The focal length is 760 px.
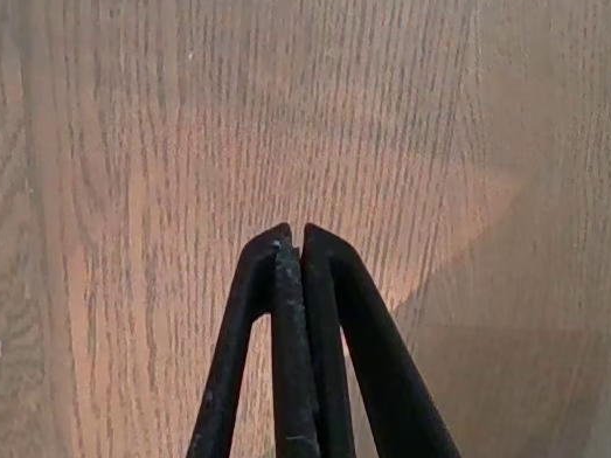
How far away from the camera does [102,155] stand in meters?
0.456

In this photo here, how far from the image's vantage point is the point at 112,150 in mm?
455

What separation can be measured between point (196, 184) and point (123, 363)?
0.446ft

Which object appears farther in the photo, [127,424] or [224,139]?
[127,424]

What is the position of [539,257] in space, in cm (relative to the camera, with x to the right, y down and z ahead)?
(14.6, 2.0, 50.0)

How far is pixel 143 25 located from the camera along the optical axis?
0.434 metres

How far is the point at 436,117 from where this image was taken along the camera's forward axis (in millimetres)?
466

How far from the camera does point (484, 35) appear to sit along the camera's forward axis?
453 mm

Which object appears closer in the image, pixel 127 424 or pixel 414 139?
pixel 414 139

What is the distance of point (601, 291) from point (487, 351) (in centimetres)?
8.0

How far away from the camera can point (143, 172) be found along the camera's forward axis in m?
0.462

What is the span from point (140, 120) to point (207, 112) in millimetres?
40

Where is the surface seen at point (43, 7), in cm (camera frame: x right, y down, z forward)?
(-14.7, -12.3, 42.5)

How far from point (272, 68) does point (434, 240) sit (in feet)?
0.482

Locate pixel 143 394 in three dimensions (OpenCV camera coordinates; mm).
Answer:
(-113, 114, 511)

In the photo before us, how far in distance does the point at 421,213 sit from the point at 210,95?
14.8 cm

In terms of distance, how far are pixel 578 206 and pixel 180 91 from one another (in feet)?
0.829

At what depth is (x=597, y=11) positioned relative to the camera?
45.2 cm

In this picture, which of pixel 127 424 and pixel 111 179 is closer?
pixel 111 179

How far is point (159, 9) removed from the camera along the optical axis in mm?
432

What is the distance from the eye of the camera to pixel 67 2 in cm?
42.6
